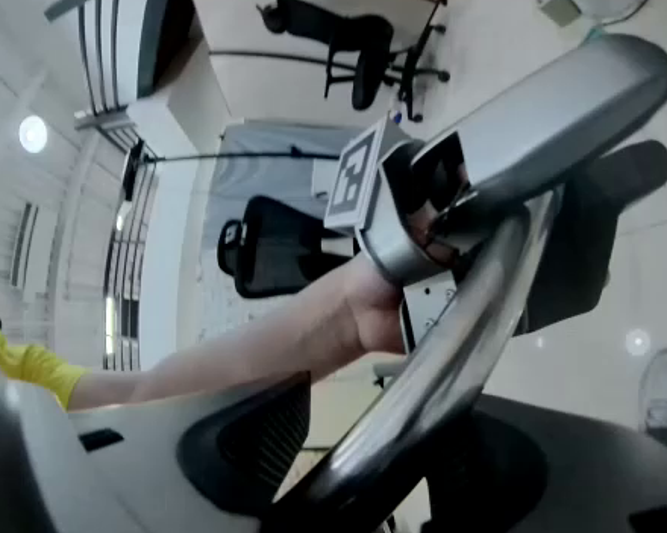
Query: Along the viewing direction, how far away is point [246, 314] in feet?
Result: Roughly 6.9 feet.
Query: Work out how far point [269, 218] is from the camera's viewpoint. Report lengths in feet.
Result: Its depth is about 3.6 feet.
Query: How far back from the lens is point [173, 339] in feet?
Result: Maybe 8.4 feet.
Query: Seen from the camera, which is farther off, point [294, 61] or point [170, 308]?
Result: I'd go with point [170, 308].
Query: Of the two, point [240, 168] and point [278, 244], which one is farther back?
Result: Point [240, 168] lies farther out.
